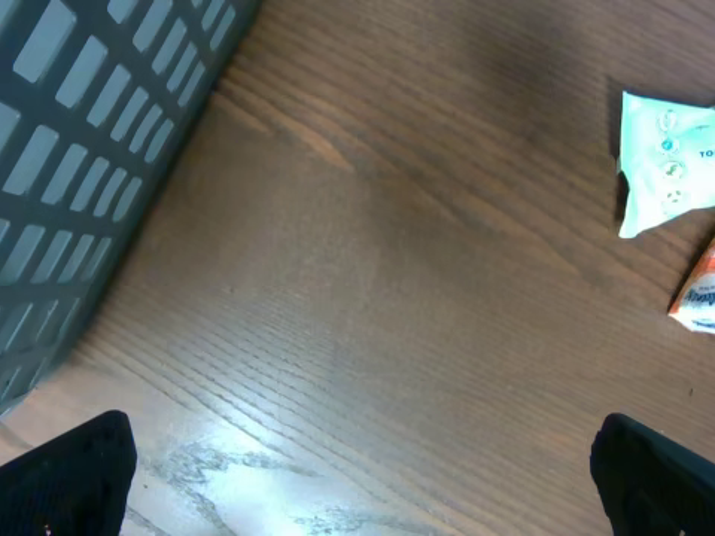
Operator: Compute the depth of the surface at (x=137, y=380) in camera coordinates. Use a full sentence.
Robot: From the viewpoint of this photo, the surface at (x=137, y=380) is 30.5 cm away.
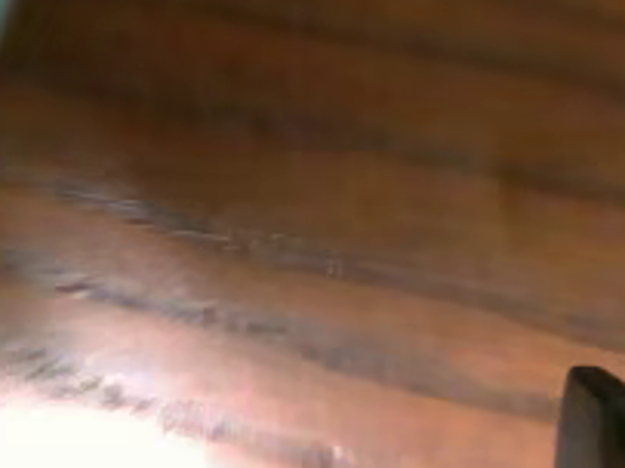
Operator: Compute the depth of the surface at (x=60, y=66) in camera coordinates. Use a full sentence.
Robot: From the viewpoint of this photo, the surface at (x=60, y=66) is 10.7 cm away.
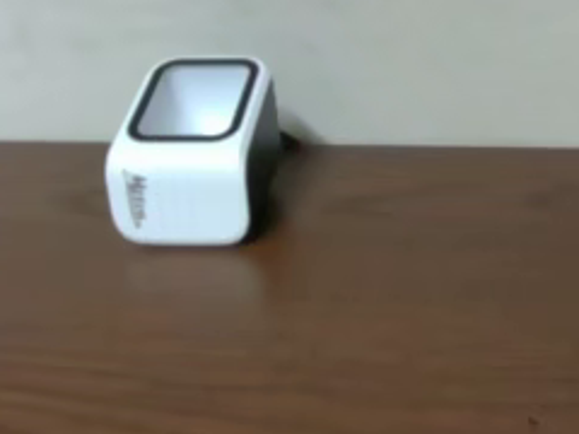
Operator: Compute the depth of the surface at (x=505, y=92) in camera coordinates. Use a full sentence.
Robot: From the viewpoint of this photo, the surface at (x=505, y=92) is 57.2 cm away.
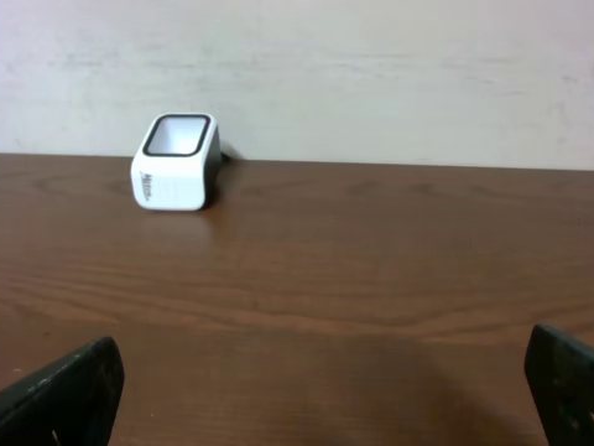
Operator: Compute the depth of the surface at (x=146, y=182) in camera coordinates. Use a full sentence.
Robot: From the viewpoint of this photo, the surface at (x=146, y=182) is 47.6 cm away.
